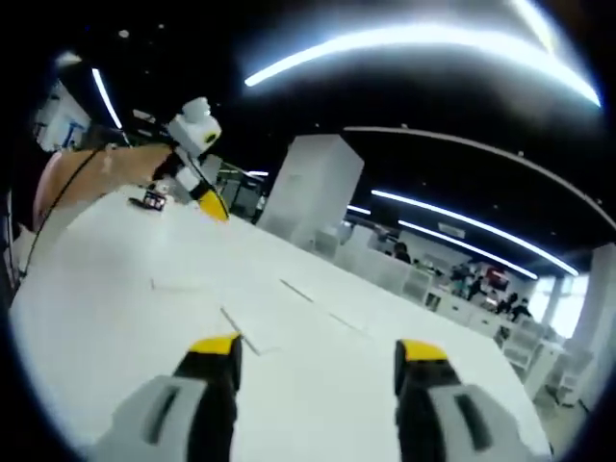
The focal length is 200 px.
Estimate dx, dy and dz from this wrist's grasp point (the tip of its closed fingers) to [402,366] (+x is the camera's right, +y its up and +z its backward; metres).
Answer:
(0.031, -0.004, 0.051)

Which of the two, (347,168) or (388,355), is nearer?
(388,355)

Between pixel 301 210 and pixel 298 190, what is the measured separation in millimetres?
359

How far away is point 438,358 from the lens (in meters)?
0.07

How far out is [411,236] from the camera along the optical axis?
4.09 meters

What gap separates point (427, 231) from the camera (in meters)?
3.94

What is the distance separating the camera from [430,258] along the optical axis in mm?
3853

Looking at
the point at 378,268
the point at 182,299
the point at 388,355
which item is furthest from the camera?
the point at 378,268

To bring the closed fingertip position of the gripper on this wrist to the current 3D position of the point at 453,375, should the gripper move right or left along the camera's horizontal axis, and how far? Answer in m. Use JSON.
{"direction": "right", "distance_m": 0.047}

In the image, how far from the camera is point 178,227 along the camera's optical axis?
54.8cm

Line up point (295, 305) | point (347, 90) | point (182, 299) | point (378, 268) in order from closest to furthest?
point (182, 299)
point (295, 305)
point (378, 268)
point (347, 90)

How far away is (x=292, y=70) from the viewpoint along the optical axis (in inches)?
72.12

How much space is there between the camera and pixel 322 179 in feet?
10.10

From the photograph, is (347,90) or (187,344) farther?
(347,90)

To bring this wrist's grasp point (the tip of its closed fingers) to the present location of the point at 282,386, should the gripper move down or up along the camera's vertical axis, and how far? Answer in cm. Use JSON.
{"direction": "down", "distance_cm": 9.1}

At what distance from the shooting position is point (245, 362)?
0.18m

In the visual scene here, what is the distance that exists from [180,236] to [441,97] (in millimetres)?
2680

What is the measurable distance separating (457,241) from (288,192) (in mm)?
3677

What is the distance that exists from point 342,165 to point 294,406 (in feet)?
11.60

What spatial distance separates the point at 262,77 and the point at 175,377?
261.3cm

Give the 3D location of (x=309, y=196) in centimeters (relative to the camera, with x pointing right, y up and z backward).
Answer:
(-8.9, 70.8, -305.4)

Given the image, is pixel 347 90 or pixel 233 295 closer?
pixel 233 295

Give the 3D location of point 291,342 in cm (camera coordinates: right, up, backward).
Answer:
(-3.3, -13.6, -25.2)

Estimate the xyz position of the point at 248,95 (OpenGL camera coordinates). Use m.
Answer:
(-1.057, 2.342, -2.454)

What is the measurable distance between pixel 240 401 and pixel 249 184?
179.59 inches

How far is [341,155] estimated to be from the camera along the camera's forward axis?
10.514 feet

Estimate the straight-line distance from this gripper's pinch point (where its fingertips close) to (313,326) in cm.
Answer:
20.8
